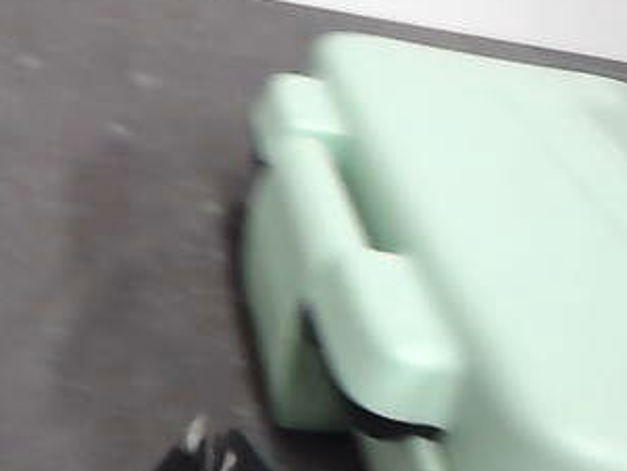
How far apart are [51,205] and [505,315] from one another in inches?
8.67

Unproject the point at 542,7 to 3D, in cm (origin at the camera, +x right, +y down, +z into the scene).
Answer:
(18.1, -18.3, 78.4)

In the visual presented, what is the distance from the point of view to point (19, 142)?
432 millimetres

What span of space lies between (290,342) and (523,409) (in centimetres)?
8.8

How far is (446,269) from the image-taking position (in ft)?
0.861

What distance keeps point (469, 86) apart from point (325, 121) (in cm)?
7.4

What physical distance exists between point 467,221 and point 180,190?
7.30 inches

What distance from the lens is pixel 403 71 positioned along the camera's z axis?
382mm

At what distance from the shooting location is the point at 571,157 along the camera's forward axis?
349 millimetres

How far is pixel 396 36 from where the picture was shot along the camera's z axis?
2.376 feet

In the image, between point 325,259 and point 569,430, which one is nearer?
point 569,430

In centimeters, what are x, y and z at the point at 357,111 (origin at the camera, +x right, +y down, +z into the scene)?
(1.6, -4.5, 34.4)

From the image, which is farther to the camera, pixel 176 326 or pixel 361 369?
pixel 176 326

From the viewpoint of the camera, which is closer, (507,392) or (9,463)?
(507,392)

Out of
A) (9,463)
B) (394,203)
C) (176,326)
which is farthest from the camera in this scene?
(176,326)

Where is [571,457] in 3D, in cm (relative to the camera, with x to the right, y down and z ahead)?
(5.5, 4.8, 21.2)

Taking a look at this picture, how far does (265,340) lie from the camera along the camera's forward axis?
323 millimetres

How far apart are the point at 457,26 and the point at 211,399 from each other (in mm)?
530

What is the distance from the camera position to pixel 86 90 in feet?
1.644

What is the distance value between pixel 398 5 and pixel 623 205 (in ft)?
1.533

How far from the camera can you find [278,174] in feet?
1.069

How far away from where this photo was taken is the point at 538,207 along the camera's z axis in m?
0.304

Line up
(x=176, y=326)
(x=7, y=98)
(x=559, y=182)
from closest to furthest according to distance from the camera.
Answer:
(x=559, y=182)
(x=176, y=326)
(x=7, y=98)
